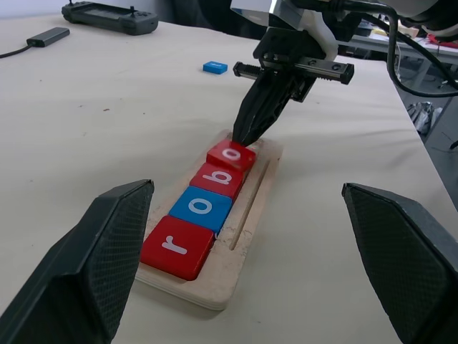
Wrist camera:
(1) The blue block @ column 204, row 208 less wide than 70 mm?
Solution: Yep.
